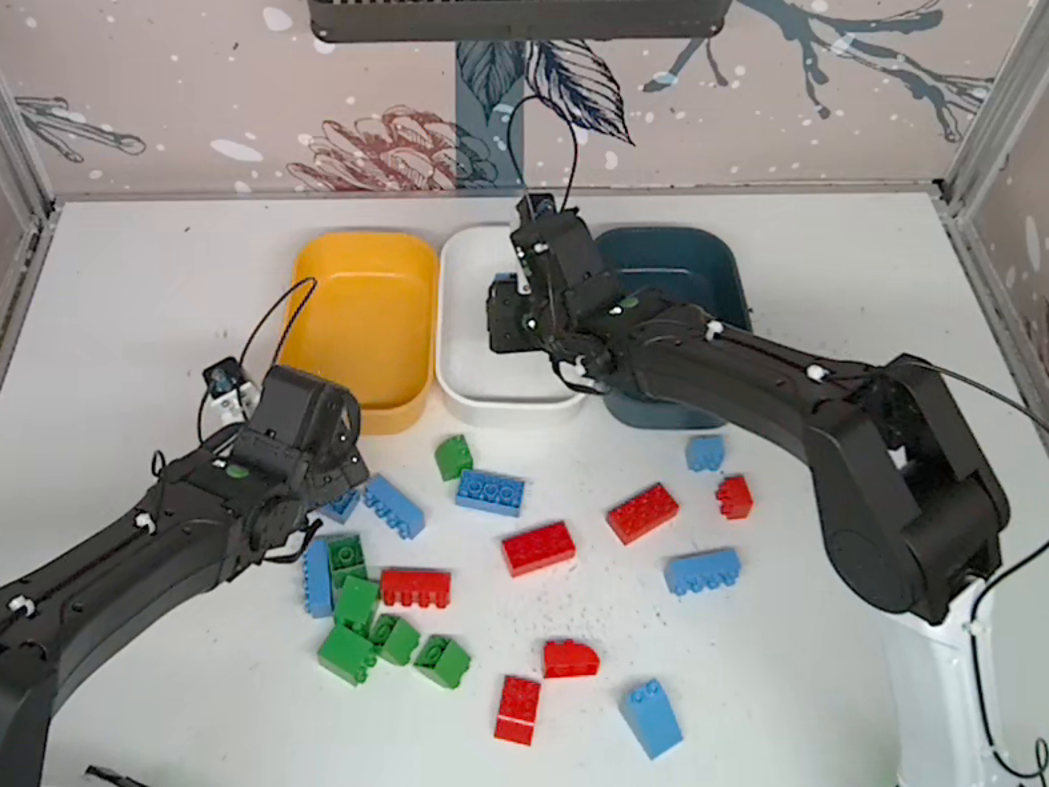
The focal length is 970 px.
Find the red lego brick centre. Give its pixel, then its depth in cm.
(733, 492), 94.0 cm
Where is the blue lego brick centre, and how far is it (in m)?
(479, 490), 0.949 m
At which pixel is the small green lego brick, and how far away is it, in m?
(453, 455), 0.974 m
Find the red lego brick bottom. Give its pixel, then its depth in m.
(516, 719), 0.822 m
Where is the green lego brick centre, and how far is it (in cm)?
(356, 599), 87.7 cm
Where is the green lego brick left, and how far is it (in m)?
(349, 656), 0.850 m
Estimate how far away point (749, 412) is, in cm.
63.3
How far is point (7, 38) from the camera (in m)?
1.069
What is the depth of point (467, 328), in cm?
109.7
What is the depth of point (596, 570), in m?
0.920
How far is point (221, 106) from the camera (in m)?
1.175
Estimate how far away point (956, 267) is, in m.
1.159
